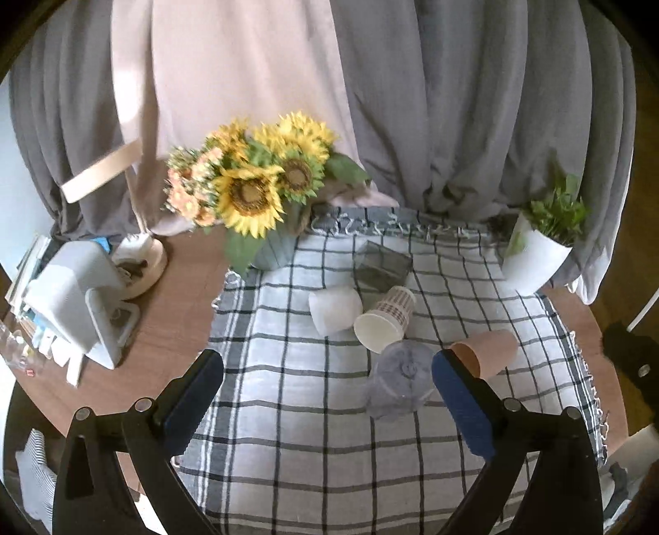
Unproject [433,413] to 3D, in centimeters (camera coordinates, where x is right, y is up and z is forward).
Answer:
(14.2, -19.6, 28.2)

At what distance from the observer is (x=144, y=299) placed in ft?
1.372

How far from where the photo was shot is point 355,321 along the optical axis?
1.145ft

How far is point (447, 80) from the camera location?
32.4 cm

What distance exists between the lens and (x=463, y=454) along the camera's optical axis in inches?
9.17

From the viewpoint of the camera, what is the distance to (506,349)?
28.8 centimetres

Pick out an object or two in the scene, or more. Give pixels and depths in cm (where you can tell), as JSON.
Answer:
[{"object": "tan paper cup", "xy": [486, 354], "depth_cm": 27.3}, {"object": "clear plastic cup", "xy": [399, 384]}, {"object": "dark glass container", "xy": [383, 266]}, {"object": "white cup", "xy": [335, 309], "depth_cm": 34.7}, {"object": "patterned paper cup", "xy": [386, 319], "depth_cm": 31.5}, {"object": "white potted plant", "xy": [541, 251], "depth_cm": 35.4}]

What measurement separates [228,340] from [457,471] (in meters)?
0.383

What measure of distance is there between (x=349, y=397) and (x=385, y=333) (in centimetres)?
9.8

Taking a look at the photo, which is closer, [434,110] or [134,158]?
[134,158]

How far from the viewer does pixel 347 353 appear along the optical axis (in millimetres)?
352

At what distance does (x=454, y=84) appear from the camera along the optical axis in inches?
13.12

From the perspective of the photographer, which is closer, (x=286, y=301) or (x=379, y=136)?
(x=286, y=301)

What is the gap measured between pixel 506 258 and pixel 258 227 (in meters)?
0.509

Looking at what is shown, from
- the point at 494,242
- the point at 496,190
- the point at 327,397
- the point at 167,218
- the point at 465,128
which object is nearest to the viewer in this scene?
the point at 327,397

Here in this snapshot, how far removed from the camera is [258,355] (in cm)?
34.4

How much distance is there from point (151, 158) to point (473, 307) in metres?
0.794

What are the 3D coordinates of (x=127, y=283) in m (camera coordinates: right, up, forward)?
(-0.410, -0.026, 0.398)
